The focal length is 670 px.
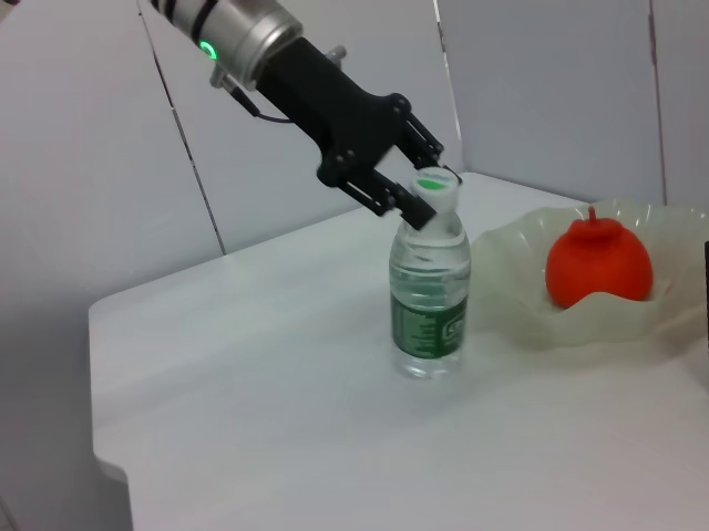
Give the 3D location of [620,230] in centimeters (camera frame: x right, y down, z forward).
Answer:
(21.9, -3.1, 57.1)

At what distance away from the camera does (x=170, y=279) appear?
927mm

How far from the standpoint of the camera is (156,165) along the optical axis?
2.993ft

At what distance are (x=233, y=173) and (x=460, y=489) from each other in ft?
2.12

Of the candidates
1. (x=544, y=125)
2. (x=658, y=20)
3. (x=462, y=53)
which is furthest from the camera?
(x=462, y=53)

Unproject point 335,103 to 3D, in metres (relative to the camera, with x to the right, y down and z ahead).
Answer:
(-0.017, -0.106, 0.436)

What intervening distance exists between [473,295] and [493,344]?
4.5 centimetres

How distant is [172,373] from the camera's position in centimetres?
66.7

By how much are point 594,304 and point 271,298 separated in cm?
40.2

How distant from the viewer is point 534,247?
652 millimetres

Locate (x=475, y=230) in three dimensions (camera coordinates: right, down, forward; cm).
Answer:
(14.1, -4.5, 82.9)

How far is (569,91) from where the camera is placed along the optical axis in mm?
793

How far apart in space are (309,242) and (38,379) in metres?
0.41

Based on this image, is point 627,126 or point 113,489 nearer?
point 627,126

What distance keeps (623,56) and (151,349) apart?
1.924 feet

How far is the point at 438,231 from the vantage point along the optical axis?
0.47m

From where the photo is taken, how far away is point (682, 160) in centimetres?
67.7

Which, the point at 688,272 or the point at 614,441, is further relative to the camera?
the point at 688,272

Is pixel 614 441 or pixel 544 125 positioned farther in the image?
pixel 544 125

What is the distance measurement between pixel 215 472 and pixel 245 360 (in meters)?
0.17

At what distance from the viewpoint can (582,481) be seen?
1.336 ft

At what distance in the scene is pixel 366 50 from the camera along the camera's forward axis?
0.97m

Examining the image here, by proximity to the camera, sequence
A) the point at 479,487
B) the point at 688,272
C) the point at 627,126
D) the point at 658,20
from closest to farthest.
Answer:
the point at 479,487 → the point at 688,272 → the point at 658,20 → the point at 627,126
